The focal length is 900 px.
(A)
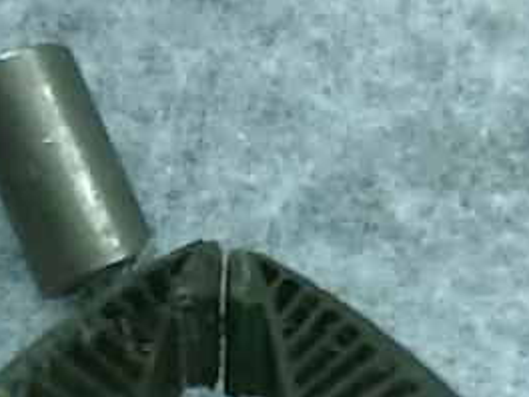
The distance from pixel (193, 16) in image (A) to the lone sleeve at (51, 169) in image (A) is 1.3 inches.
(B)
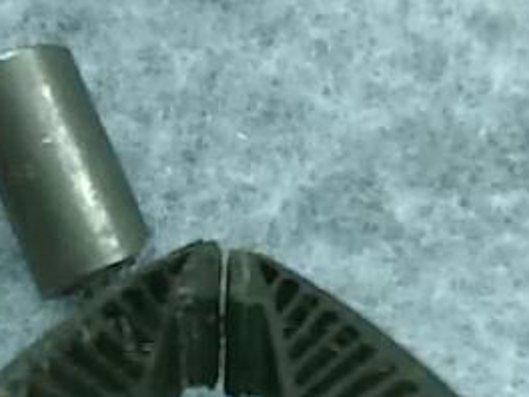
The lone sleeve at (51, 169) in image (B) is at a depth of 5.1 inches.
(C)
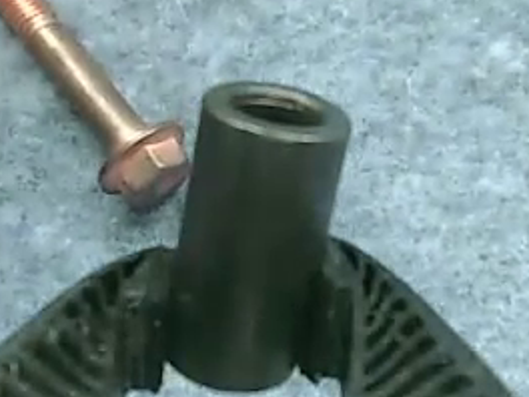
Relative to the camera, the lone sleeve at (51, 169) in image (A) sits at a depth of 5.1 inches.
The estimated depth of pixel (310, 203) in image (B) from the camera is 5.4 inches.
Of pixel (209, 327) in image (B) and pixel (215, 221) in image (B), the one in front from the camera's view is pixel (209, 327) in image (B).
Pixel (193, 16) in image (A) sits 5.6 inches from the camera.
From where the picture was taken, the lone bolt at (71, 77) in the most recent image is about 7.7 inches away.
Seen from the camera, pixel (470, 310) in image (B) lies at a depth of 5.3 inches.
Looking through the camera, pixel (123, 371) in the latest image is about 4.2 inches away.
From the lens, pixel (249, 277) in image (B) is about 4.7 inches away.
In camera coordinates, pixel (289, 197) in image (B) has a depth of 5.4 inches.
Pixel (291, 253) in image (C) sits 4.4 inches from the camera.
